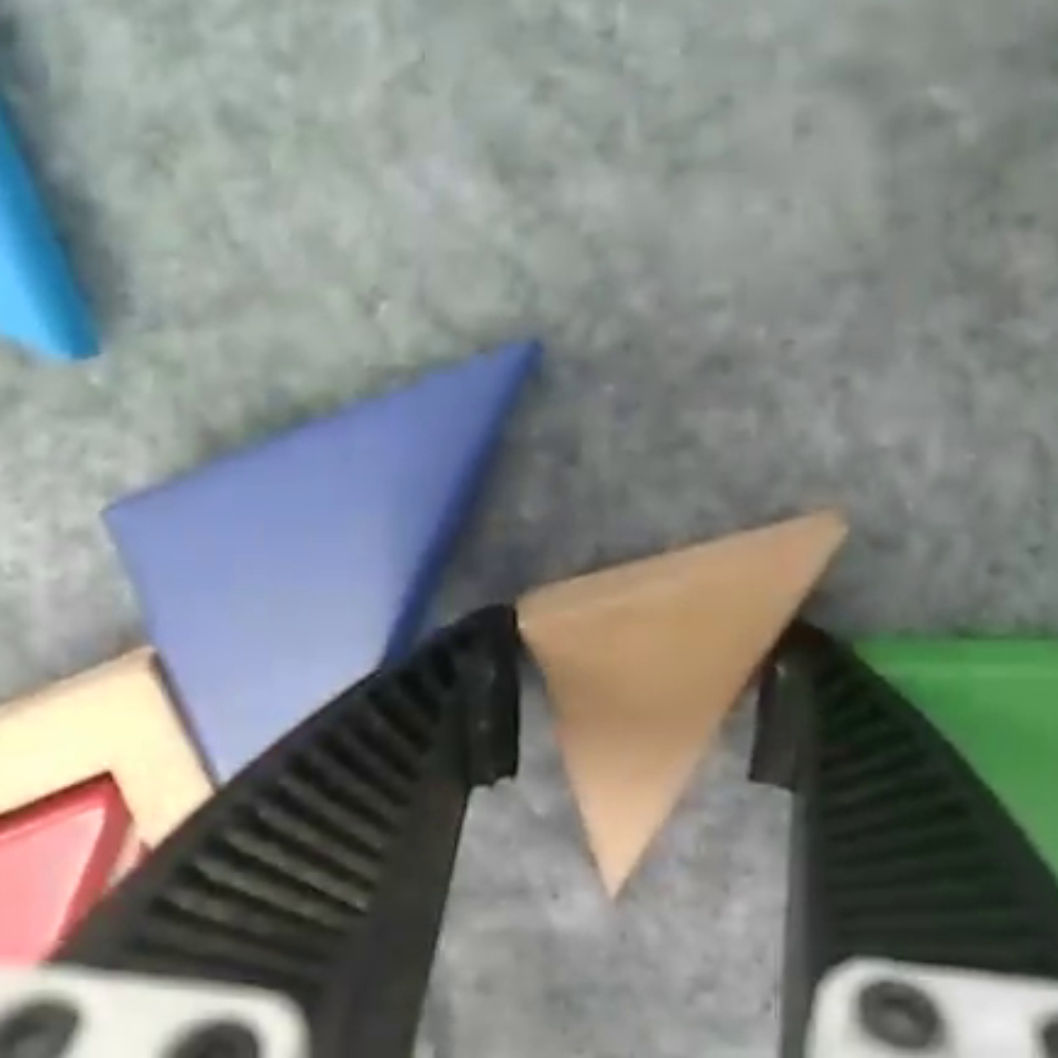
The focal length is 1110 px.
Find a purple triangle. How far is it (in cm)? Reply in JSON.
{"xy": [301, 560], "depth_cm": 11.4}
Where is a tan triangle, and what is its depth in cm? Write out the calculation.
Position in the image: (658, 641)
Edges: (540, 589), (732, 710)
Apparent size = √((732 − 540)² + (710 − 589)²) = 227 px
Actual size ≈ 2.3 cm
Depth = focal length × actual size ÷ apparent size = 1110 × 2.3 ÷ 227 = 11.2 cm
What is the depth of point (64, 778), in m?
0.120
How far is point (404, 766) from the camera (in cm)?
9.9
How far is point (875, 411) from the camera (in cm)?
11.6
